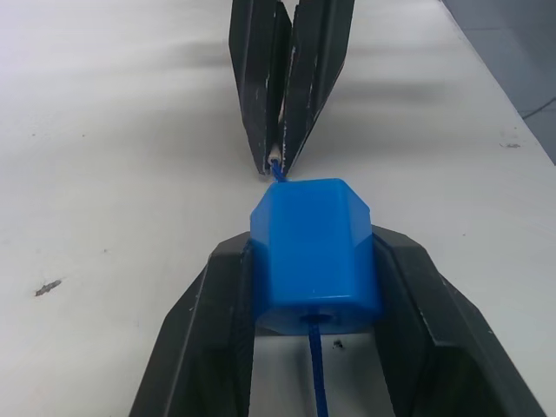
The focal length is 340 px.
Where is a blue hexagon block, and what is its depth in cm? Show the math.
Position in the image: (314, 252)
Endpoints: (313, 180), (317, 321)
Apparent span = sqrt((317 - 313)^2 + (321 - 180)^2) = 141 px
Real span: about 3.3 cm
Distance from the camera = focal length * real span / apparent span = 340 * 3.3 / 141 = 8.0 cm
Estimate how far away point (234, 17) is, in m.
0.106
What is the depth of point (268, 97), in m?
0.104
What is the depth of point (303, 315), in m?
0.076
